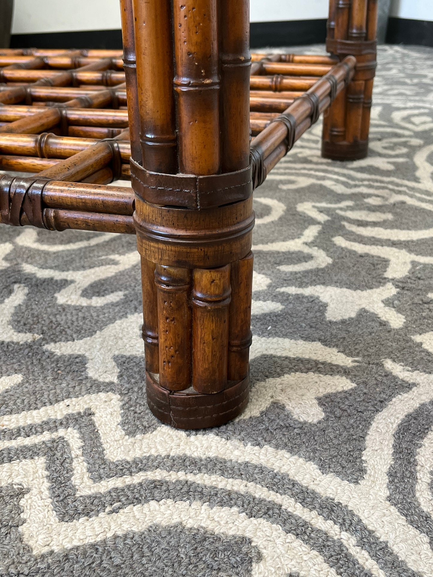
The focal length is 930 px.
[request] how far is it the point at (427, 264) to the leather strap wrap near (191, 187)
(1) 32.0cm
(2) 69.4cm
[reply] (1)
[request] Depth-wise, the point at (427, 264) or the point at (373, 397): which comes first?
(1) the point at (427, 264)
(2) the point at (373, 397)
[reply] (2)
[request] I want to know how far the point at (270, 366) is from the camera.
(1) 38.3cm
(2) 82.7cm
(3) 17.7cm
[reply] (2)
[request] If I'm looking through this camera, how far away is the leather strap wrap near (191, 187)?
(1) 136.0cm
(2) 73.2cm
[reply] (2)
[request] In this picture, how far from the camera is the point at (202, 48)?
(1) 71.3cm
(2) 115.8cm
(3) 188.1cm
[reply] (1)
[request] Checking: how far is the point at (270, 366) from the point at (202, 48)?
(1) 6.9cm
(2) 14.0cm
(3) 28.4cm
[reply] (3)
